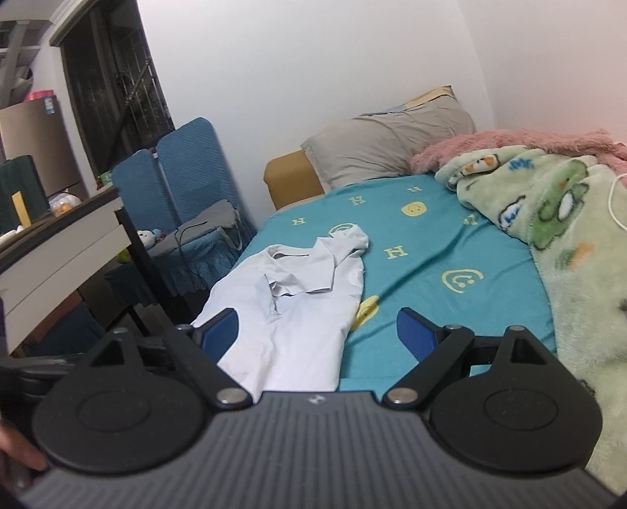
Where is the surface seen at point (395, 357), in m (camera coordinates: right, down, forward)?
(0.100, 0.149, 0.348)

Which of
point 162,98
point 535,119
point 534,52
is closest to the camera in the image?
point 534,52

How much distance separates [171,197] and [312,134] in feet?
2.768

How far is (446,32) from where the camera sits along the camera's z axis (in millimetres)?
956

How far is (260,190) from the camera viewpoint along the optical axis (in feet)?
4.646

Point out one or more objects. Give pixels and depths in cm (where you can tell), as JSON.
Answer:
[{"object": "sheet", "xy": [431, 255], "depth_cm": 52.7}, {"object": "desk", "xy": [59, 251]}]

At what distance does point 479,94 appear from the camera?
1.058 meters

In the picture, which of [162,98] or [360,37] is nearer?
[360,37]

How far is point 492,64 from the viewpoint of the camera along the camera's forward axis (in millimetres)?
881

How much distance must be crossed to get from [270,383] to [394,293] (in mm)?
248

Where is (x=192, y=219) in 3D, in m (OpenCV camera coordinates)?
(-0.680, -0.126, 1.461)

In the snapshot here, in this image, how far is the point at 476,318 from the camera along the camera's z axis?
367 millimetres

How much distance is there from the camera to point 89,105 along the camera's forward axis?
1.387 m

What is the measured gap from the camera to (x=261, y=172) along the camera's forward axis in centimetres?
137.4

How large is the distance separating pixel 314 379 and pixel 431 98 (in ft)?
3.751

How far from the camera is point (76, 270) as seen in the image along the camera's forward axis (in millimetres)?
591

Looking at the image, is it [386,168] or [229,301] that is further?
[386,168]

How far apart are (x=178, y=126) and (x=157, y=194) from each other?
0.386m
